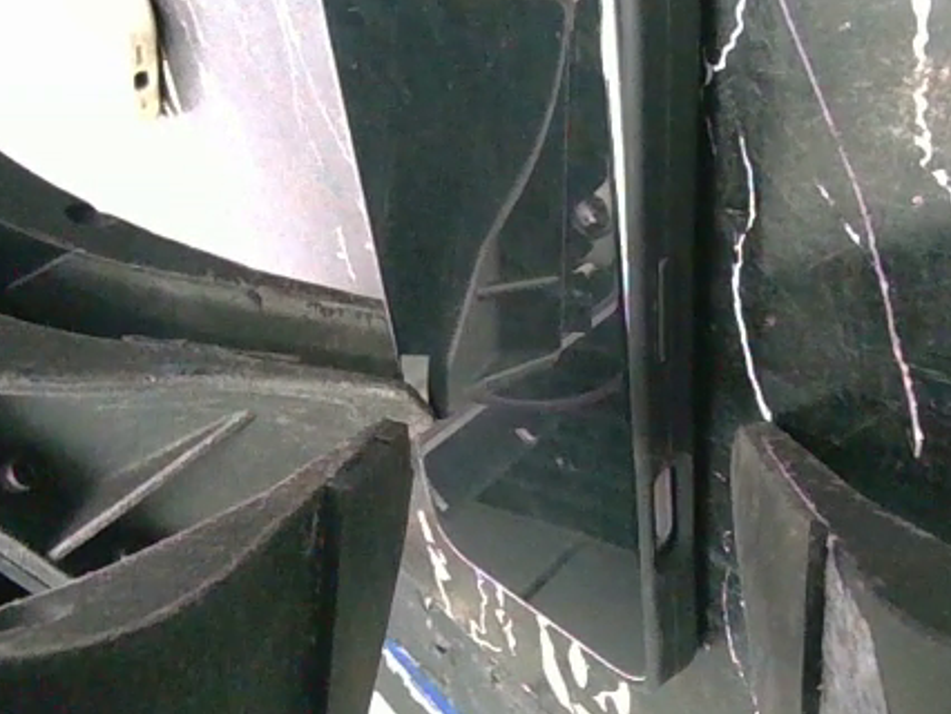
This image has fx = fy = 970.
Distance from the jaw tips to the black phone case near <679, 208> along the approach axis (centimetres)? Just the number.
1.7
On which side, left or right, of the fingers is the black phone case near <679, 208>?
right
